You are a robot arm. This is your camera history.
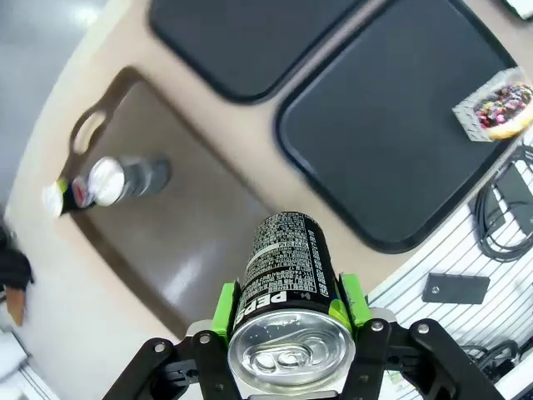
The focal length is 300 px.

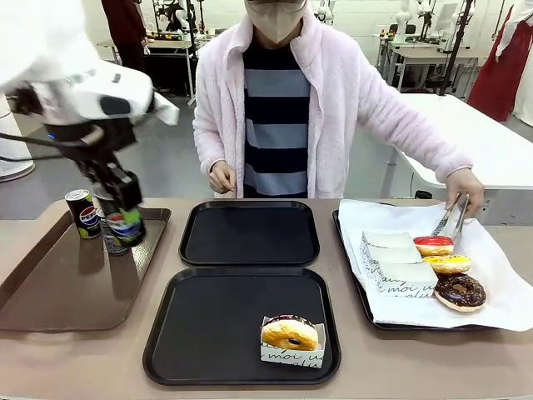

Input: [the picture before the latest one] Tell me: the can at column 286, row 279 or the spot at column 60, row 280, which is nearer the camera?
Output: can at column 286, row 279
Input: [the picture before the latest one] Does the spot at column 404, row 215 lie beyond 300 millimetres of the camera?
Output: Yes
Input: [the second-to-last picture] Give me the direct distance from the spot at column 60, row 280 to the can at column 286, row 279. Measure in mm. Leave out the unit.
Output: 646
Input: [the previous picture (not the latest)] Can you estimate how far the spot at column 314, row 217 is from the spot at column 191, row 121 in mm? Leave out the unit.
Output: 216
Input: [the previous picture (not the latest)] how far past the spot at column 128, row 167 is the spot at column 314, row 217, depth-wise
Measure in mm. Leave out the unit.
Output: 74
